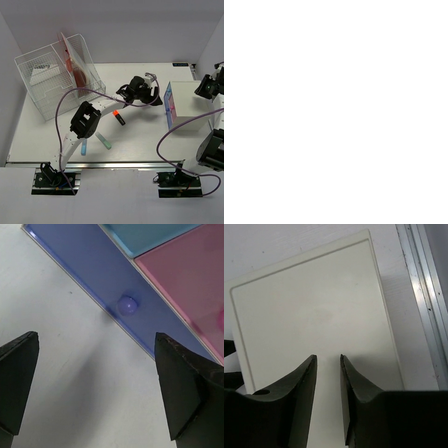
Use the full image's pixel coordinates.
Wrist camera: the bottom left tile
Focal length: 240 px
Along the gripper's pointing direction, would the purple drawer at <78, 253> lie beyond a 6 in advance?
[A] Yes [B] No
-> B
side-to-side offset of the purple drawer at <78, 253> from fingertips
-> 0.7 in left
